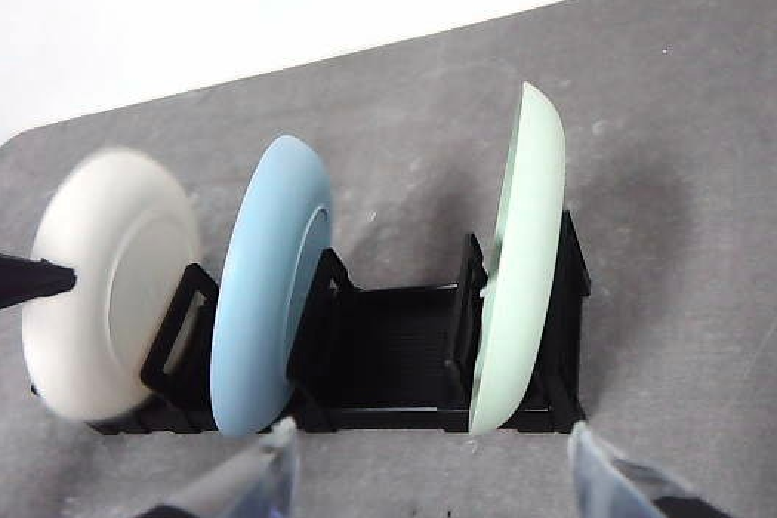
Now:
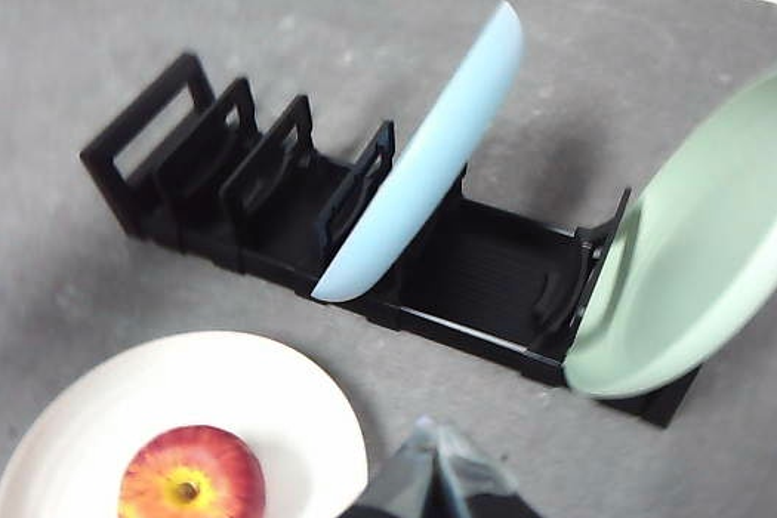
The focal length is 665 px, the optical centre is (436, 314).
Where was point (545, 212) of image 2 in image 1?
[436, 272]
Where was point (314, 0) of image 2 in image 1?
[210, 167]
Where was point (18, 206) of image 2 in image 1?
[18, 443]
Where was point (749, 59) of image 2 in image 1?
[584, 57]
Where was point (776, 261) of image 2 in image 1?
[518, 279]
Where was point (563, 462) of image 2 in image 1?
[500, 499]
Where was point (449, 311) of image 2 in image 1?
[372, 397]
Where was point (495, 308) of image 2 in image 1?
[410, 379]
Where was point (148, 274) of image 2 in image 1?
[126, 461]
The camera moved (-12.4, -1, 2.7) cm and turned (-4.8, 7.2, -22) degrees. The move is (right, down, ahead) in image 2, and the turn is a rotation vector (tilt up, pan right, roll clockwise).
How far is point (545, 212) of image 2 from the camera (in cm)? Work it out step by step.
In image 1: (436, 272)
Lens distortion: small
With the camera's turn undone = (436, 272) rotated by (4.8, -7.2, 22) degrees = (380, 204)
Shift in x = 380 - 545 = -165 px
Pixels from centre = 380 - 436 = -56 px
Depth = (focal length * move right - pixels from centre * move ahead) / shift = (665 * (-12.4) - (-56) * 2.7) / (-165) = (-8246 - (-151.2)) / (-165) = -8094.8 / (-165) = 49.1 cm
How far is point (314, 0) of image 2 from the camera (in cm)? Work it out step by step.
In image 1: (210, 167)
Lens distortion: small
With the camera's turn undone = (210, 167) rotated by (4.8, -7.2, 22) degrees = (196, 3)
Shift in x = 196 - 314 = -118 px
Pixels from centre = 196 - 436 = -240 px
Depth = (focal length * move right - pixels from centre * move ahead) / shift = (665 * (-12.4) - (-240) * 2.7) / (-118) = (-8246 - (-648)) / (-118) = -7598 / (-118) = 64.4 cm
